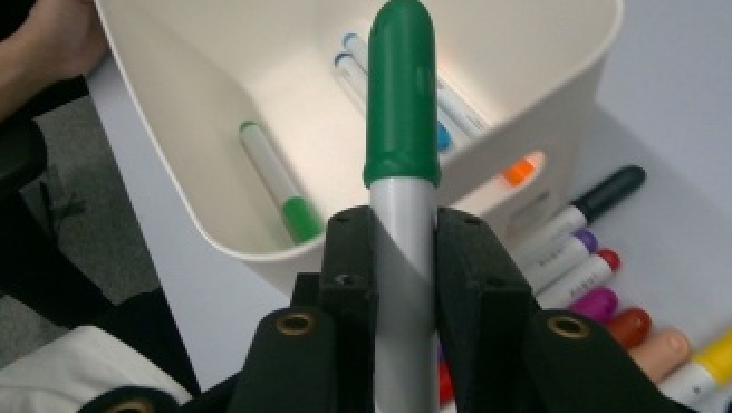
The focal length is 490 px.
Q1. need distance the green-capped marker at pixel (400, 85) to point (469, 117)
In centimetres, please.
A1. 22.7 centimetres

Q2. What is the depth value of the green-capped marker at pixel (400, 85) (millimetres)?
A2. 102 millimetres

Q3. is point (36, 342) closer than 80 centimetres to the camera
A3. Nope

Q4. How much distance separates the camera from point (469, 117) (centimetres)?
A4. 31.8 centimetres

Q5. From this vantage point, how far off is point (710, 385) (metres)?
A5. 0.226 metres

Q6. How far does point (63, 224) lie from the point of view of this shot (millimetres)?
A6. 1314 millimetres

